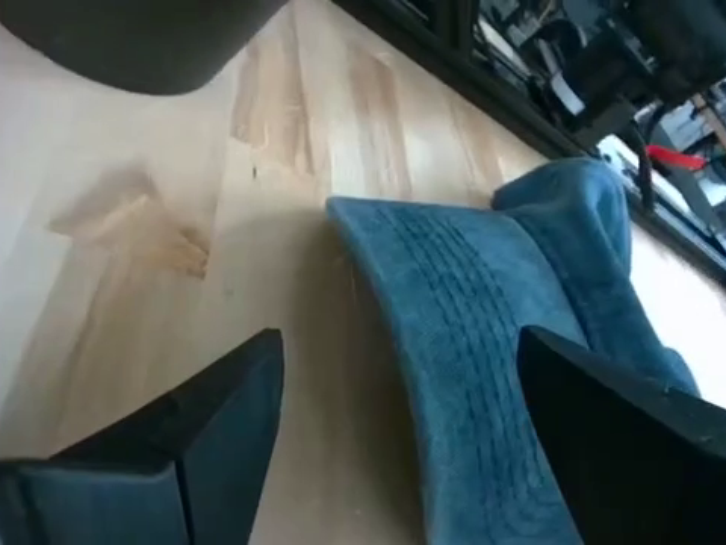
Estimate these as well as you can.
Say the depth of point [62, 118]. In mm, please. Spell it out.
one hundred thirty-eight millimetres
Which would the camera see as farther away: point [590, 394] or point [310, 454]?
point [310, 454]
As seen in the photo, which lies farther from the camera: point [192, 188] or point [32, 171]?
point [192, 188]
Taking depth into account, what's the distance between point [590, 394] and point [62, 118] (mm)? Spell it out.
one hundred forty-nine millimetres
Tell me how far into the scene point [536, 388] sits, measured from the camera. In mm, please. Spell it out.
ninety-eight millimetres
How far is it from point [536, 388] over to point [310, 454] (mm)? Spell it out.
sixty-five millimetres
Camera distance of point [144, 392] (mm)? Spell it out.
one hundred fifteen millimetres
